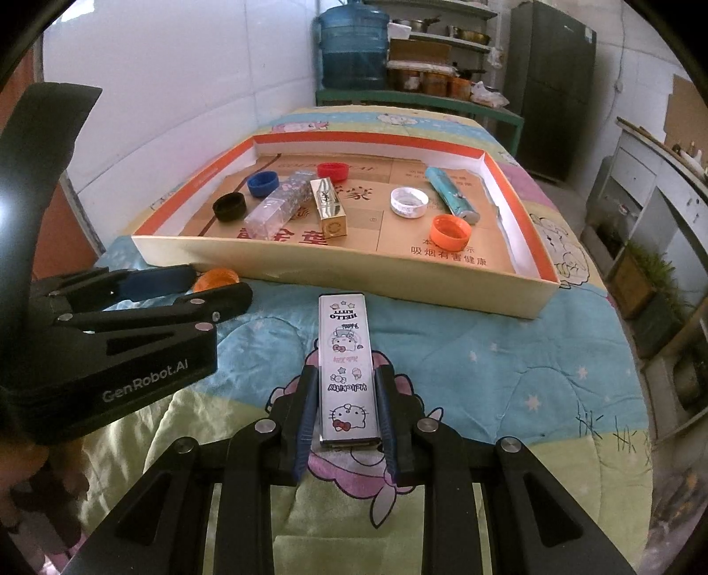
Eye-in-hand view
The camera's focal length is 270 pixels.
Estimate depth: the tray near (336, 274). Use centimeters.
15.0 centimeters
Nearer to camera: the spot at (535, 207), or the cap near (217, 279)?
The cap near (217, 279)
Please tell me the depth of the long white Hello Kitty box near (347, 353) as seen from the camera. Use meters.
0.124 meters
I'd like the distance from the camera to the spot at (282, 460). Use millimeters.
65 millimeters
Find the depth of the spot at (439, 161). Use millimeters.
281 millimeters
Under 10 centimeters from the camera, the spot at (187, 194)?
No
